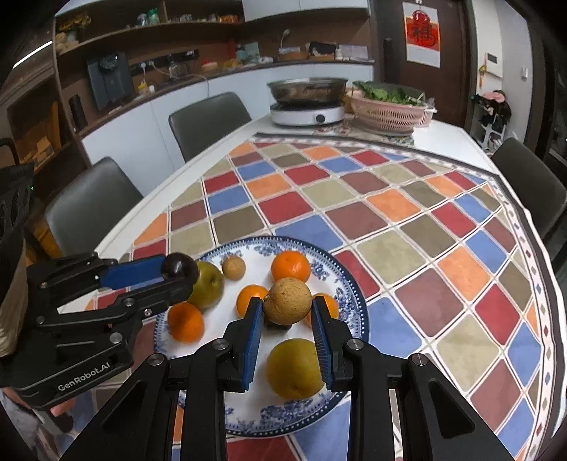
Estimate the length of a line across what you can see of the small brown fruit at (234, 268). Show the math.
True span ≈ 2.7 cm
Edge pixels: (227, 257), (241, 278)
Span in pixels = √((241 − 227)² + (278 − 257)²) = 25 px
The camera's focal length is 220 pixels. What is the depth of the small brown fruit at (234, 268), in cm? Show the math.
Distance from the camera = focal length × true span / span in pixels = 220 × 2.7 / 25 = 23.8 cm
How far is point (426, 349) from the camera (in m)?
0.159
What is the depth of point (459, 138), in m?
0.534
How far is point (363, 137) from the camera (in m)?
0.514
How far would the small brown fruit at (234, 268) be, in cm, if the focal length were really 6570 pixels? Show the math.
Distance from the camera = focal length × true span / span in pixels = 6570 × 2.7 / 25 = 709.6 cm
